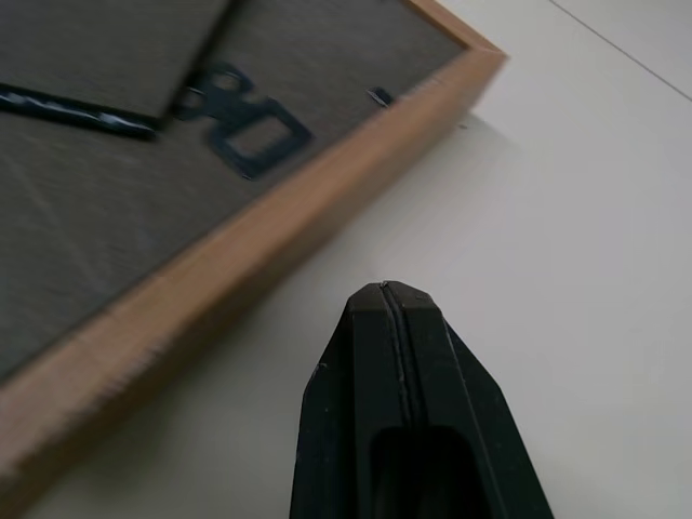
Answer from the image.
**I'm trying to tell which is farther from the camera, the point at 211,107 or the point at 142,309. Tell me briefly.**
Looks like the point at 211,107.

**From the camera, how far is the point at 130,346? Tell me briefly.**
I'd estimate 7.0 cm.

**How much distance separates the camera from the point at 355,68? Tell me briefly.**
The camera is 12.3 cm from the point at 355,68.

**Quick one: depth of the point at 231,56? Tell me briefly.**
11.4 cm or so.

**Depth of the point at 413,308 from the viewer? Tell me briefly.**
Estimated at 7.4 cm.

